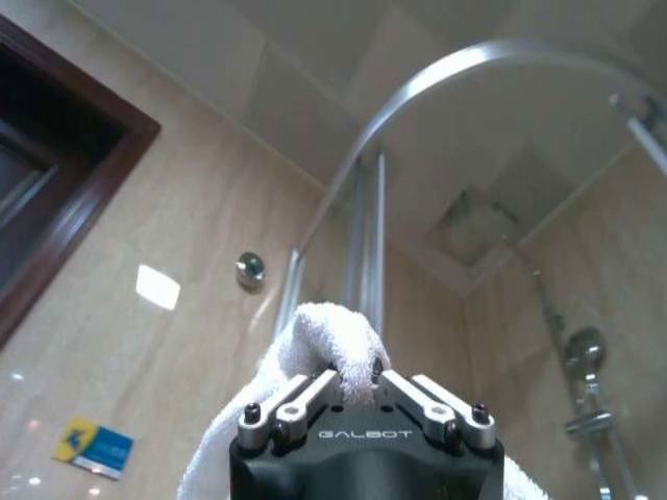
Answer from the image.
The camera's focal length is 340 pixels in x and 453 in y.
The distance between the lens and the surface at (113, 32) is forty-nine inches.
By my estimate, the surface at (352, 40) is forty-six inches from the camera.
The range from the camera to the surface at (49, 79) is forty-one inches.
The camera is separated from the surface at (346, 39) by forty-six inches.
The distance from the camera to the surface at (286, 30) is forty-seven inches.
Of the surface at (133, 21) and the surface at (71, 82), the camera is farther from the surface at (133, 21).
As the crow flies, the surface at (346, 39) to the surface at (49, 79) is thirty-seven inches.
